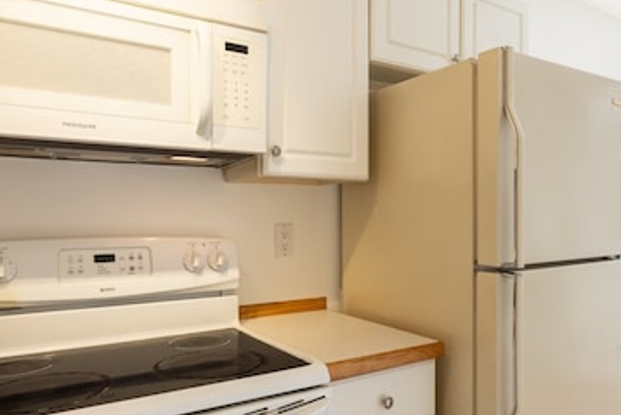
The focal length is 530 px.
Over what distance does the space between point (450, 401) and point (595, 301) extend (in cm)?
56

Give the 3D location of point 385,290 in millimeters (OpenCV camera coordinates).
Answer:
(269, 292, 1824)

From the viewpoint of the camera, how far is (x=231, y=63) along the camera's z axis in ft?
4.96

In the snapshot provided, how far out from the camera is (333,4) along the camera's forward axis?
173 cm

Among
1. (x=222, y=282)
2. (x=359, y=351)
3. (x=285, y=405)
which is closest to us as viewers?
(x=285, y=405)

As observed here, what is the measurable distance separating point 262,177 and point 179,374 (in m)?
0.69

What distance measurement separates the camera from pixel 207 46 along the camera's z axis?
1.47 meters

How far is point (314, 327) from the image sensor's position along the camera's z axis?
1791 millimetres

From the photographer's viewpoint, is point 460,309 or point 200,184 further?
point 200,184

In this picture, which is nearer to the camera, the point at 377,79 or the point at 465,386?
the point at 465,386

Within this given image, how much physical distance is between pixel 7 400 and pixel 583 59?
3.17 m

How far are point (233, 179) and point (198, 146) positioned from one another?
43 centimetres

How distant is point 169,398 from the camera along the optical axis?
1.10 meters

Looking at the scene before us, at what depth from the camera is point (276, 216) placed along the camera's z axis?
78.9 inches

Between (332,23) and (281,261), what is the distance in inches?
33.8

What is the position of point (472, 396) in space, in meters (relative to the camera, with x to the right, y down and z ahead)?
(0.47, 0.55, 1.47)

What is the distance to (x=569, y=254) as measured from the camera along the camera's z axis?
59.7 inches

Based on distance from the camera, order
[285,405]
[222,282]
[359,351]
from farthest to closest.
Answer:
1. [222,282]
2. [359,351]
3. [285,405]

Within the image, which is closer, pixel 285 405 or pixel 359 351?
pixel 285 405

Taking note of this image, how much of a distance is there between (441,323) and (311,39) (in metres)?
0.97

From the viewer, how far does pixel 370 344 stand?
1524mm

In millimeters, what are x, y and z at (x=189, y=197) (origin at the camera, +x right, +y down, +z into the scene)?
(-395, -32, 1845)

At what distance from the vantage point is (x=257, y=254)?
196cm
